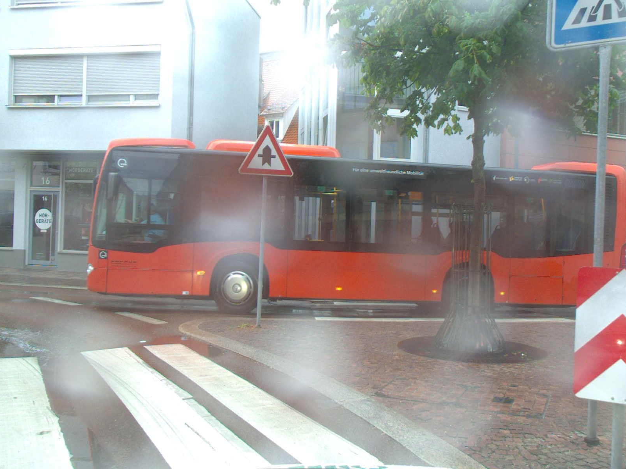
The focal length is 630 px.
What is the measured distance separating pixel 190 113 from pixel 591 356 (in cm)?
1586

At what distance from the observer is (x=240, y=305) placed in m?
11.5

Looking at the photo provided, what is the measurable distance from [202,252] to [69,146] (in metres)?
8.36

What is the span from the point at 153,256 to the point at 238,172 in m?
2.68

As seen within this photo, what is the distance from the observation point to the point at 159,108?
17.0m

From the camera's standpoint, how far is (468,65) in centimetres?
733

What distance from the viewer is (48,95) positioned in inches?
705

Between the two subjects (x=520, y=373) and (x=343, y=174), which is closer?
(x=520, y=373)

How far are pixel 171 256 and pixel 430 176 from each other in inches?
198

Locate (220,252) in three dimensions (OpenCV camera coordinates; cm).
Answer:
(-166, 30, 1131)

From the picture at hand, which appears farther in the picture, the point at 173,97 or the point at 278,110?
the point at 278,110

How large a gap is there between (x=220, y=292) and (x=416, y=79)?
16.6ft

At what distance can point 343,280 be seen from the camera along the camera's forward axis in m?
11.8

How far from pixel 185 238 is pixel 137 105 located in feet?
24.2

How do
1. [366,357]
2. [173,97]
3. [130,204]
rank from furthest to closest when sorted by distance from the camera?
[173,97]
[130,204]
[366,357]

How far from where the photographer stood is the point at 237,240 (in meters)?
11.4

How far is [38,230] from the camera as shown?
767 inches

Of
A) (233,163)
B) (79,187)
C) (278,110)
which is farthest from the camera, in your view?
(278,110)

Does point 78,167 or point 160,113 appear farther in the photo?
point 78,167

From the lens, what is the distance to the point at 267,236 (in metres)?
11.7

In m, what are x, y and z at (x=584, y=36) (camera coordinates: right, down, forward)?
(1.96, -1.36, 4.59)

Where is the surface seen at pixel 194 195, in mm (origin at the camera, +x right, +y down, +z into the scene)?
(-2128, -662, 11270)

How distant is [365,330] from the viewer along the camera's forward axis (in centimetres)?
947
